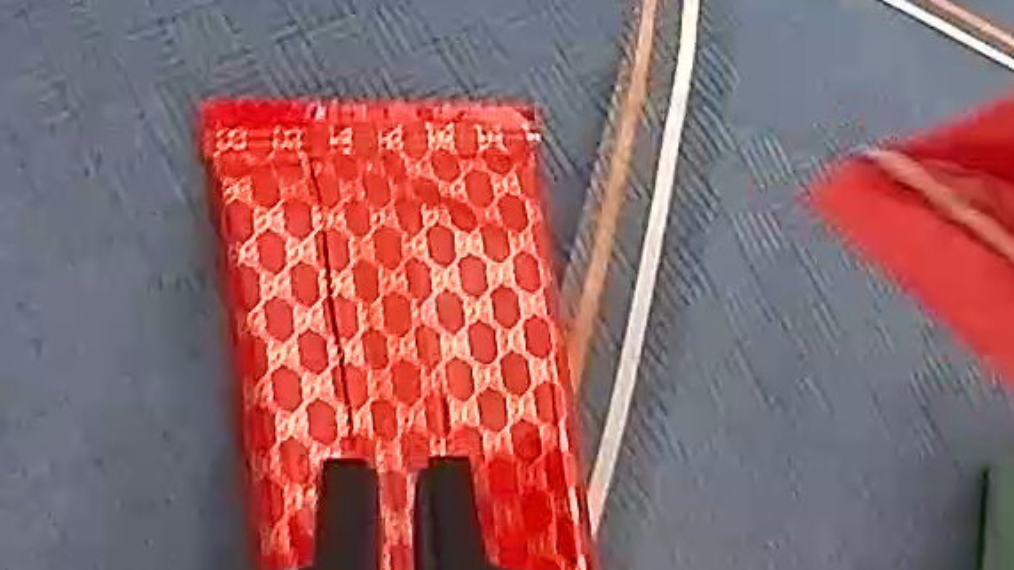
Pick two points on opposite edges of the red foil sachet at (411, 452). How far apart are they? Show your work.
Actual size ≈ 5.5 cm
Edges: (249, 473), (570, 432)
Size in pixels = √((570 − 249)² + (473 − 432)²) = 324 px
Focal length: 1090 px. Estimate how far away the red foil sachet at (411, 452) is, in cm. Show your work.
Distance from the camera = focal length × actual size / size in pixels = 1090 × 5.5 / 324 = 18.5 cm
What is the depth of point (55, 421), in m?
0.166
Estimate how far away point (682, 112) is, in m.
0.214
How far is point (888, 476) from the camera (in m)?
0.201
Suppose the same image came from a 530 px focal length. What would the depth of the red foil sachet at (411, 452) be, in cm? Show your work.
Distance from the camera = focal length × actual size / size in pixels = 530 × 5.5 / 324 = 9.0 cm
